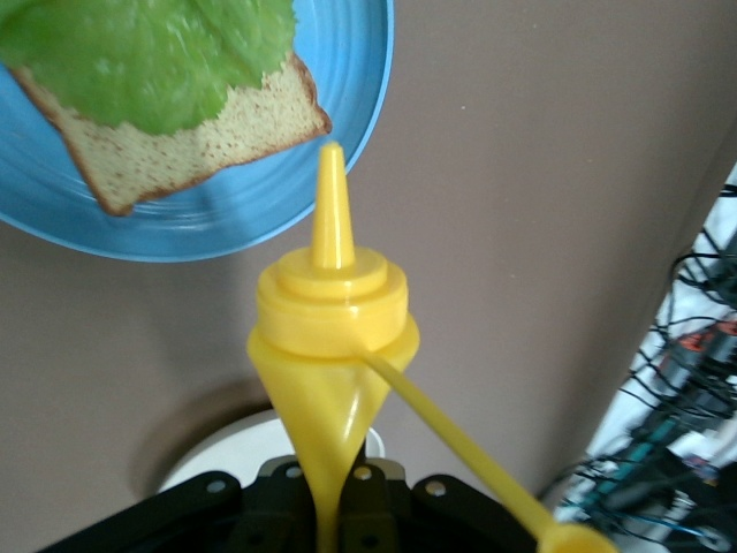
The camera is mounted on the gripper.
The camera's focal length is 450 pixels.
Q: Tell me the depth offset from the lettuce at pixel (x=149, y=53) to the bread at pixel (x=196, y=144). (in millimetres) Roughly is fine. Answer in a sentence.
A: It's 35 millimetres farther away.
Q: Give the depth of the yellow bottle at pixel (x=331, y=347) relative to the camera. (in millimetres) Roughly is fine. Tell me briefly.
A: Roughly 97 millimetres from the viewpoint.
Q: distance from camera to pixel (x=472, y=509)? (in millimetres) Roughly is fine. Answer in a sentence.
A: Its depth is about 101 millimetres.
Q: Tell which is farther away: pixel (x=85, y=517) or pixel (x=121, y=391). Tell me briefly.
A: Pixel (x=85, y=517).
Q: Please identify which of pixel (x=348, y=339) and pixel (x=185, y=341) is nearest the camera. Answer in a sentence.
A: Pixel (x=348, y=339) is closest.
